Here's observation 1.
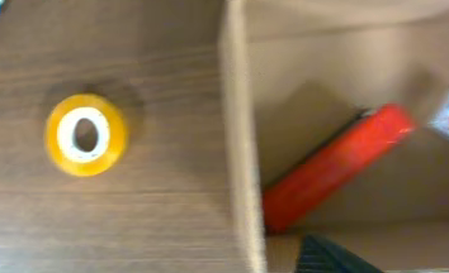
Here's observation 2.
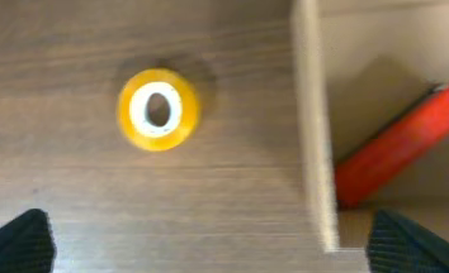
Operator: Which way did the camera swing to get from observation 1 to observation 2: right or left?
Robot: Left
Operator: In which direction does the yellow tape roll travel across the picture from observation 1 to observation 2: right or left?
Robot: Right
